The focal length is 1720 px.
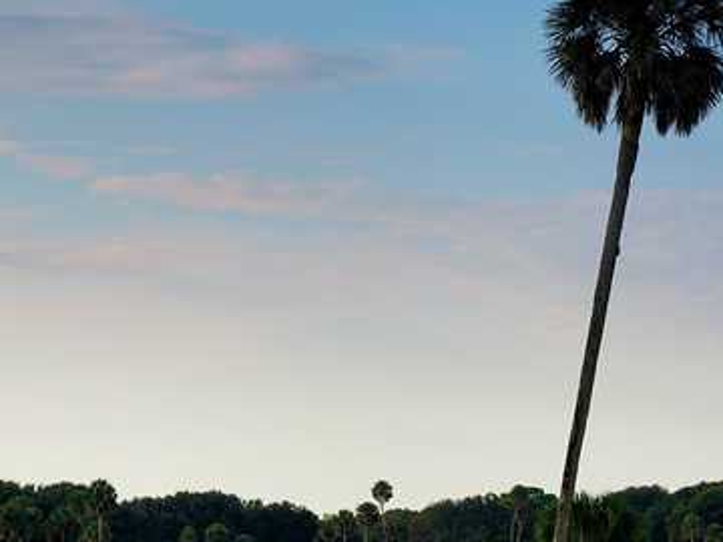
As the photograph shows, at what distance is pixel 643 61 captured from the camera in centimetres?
4711

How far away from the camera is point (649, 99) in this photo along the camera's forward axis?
156 feet

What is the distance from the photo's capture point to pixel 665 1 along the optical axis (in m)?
46.8

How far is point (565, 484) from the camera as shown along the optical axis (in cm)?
4757

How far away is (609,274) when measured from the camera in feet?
158

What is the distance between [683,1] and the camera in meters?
46.9

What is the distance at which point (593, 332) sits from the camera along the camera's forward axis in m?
48.1
